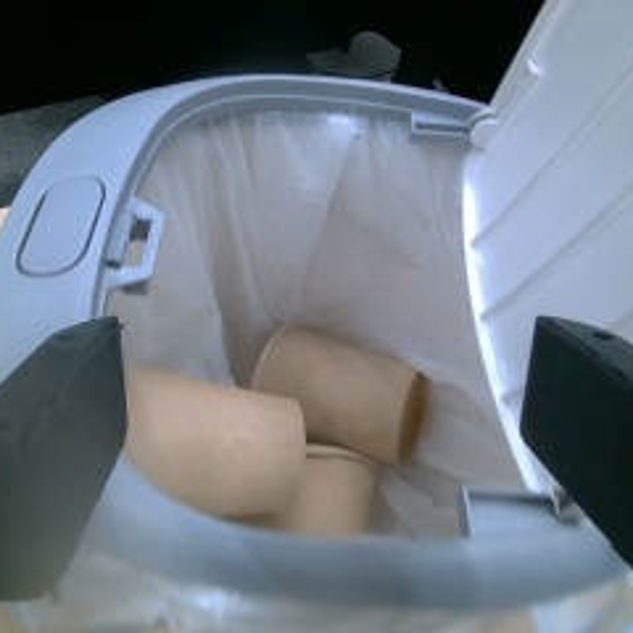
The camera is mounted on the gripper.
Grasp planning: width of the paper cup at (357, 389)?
5.5 cm
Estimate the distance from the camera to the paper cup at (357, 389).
30.1 cm
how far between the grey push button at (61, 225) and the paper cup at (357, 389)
18.1 cm
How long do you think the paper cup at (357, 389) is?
9.3 cm
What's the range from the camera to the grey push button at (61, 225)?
17.2 cm
